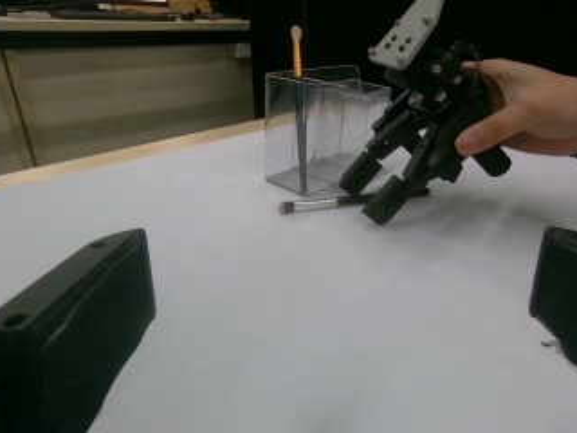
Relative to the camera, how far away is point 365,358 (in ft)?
0.647

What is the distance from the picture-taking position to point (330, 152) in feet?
1.164

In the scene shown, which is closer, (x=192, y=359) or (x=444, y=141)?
(x=192, y=359)

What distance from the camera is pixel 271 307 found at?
228 mm

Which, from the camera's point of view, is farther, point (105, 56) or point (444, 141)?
point (105, 56)

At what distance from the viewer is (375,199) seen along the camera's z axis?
0.309 metres

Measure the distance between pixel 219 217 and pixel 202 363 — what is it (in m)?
0.147

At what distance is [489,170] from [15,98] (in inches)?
55.97

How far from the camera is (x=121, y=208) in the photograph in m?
0.326

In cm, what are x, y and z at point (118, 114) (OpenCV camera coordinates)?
(-66.2, -39.7, 154.8)

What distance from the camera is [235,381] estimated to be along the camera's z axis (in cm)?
18.3

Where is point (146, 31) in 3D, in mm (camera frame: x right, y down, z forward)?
(-400, -525, 1122)

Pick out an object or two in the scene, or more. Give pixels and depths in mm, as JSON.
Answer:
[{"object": "holder", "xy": [318, 127], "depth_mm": 329}, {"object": "brush", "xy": [318, 202], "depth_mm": 341}]

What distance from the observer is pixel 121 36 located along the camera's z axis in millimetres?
1070

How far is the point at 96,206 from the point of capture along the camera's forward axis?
0.326m

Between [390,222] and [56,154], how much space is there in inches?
56.78

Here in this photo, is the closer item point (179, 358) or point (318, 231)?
point (179, 358)

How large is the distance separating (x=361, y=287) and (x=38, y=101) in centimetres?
144.5
